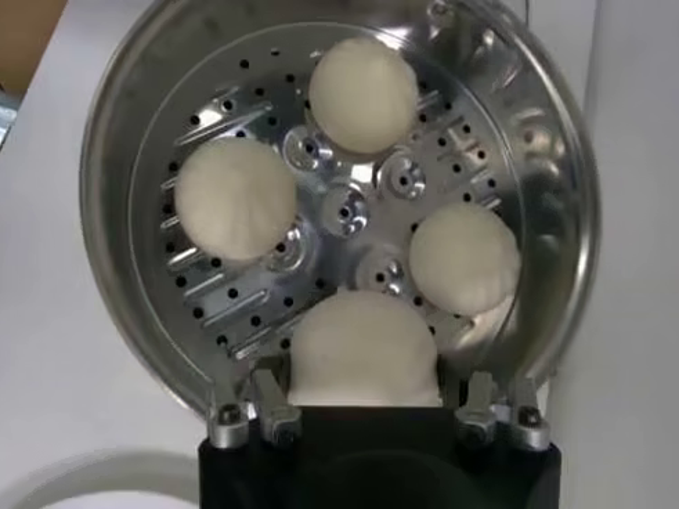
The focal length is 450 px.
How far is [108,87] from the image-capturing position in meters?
0.234

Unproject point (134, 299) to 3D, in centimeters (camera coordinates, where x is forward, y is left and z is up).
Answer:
(24.8, 11.2, -2.5)

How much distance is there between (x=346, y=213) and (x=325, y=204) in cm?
1.6

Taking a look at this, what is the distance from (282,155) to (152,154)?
84 millimetres

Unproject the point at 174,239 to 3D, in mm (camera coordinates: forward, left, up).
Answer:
(293, 106, 9)

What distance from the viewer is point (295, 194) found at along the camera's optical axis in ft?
0.997

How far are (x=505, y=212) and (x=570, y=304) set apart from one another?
10.1 centimetres

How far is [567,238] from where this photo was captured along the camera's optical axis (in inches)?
11.09

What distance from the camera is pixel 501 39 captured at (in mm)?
292

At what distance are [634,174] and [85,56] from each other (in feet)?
1.922

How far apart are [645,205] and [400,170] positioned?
0.299 m

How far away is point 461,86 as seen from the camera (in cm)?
34.6

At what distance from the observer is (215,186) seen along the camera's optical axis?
26.7cm

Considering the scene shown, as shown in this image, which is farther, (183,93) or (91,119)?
(183,93)

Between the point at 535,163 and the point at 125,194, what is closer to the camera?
the point at 125,194

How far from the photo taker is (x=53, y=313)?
1.339ft

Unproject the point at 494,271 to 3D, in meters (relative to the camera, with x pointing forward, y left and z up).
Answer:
(0.290, -0.099, -0.011)

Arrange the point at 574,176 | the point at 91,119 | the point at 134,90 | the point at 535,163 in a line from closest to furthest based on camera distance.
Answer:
the point at 91,119
the point at 134,90
the point at 574,176
the point at 535,163

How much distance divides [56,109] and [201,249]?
27.5cm

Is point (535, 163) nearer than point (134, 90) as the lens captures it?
No

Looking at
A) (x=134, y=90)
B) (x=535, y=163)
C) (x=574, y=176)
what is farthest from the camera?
(x=535, y=163)

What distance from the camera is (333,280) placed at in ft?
1.026

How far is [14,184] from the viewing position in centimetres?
42.2
